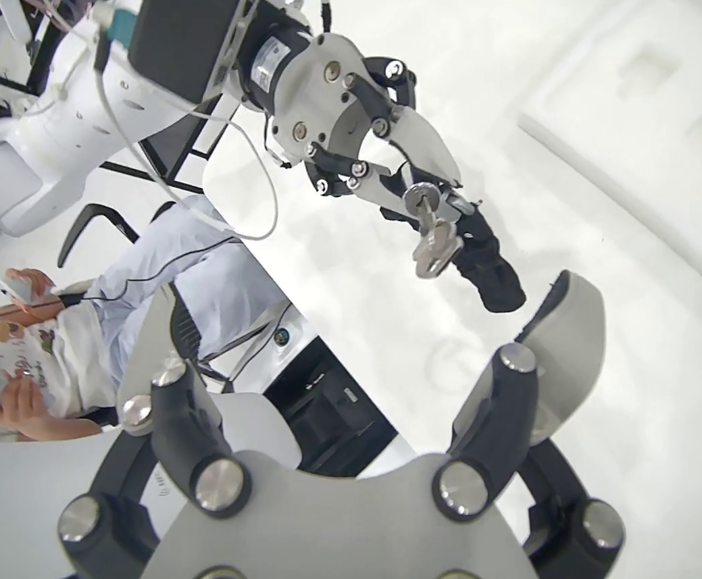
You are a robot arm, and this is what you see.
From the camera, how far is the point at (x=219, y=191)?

61.2 centimeters, roughly.

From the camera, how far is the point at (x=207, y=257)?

75.6 centimeters, roughly.

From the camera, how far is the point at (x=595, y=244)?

33.7 centimeters, roughly.

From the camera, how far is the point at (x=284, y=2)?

19.6 centimeters, roughly.

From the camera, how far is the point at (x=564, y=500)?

7.8 centimeters, roughly.

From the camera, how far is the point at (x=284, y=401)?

89.9 centimeters, roughly.

